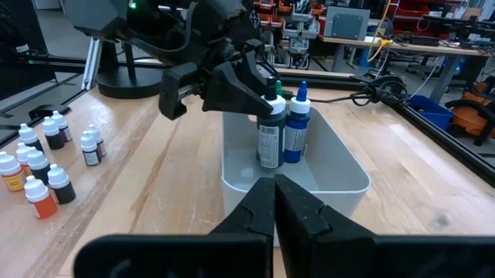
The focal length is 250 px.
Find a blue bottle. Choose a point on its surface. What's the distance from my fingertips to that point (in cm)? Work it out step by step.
Where the fingertips would meet: pixel (273, 183), depth ≈ 10.9 cm
Blue bottle: pixel (298, 116), depth ≈ 33.7 cm
Forward = object depth - fingertip depth = 33.7 - 10.9 = 22.8 cm
Right of the fingertips ≈ 5.5 cm
Down from the fingertips ≈ -5.0 cm
Total distance = √(forward² + right² + down²) = √(22.8² + 5.5² + (-5.0)²) = 24.0 cm
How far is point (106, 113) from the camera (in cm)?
47.4
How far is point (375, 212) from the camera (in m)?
0.308
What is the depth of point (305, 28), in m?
2.038
